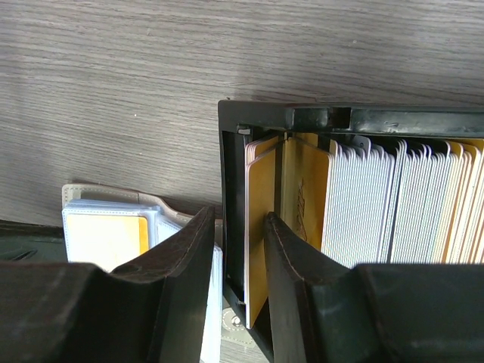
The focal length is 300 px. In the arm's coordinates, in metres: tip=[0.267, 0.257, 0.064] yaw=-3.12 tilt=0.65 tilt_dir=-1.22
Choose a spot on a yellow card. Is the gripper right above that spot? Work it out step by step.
Yellow card: pixel (107, 241)
Spot straight below the gripper: (238, 216)
Gap right in the image: about -0.101 m
Gap up in the image: about -0.038 m
Image right, in the arm's axes = (cos(yaw), sin(yaw)) = (cos(-3.12), sin(-3.12)) = (-1.000, -0.022)
Image up, in the arm's axes = (-sin(yaw), cos(yaw)) = (0.022, -1.000)
Move = gap right * image right + gap up * image up = -0.101 * (-1.000, -0.022) + (-0.038) * (0.022, -1.000) = (0.100, 0.040) m
New position = tip + move = (0.267, 0.257) + (0.100, 0.040) = (0.367, 0.297) m
Length of the move = sqrt(0.100^2 + 0.040^2) = 0.108 m
Lined up (within 0.02 m)? 0.108 >= 0.02, so no
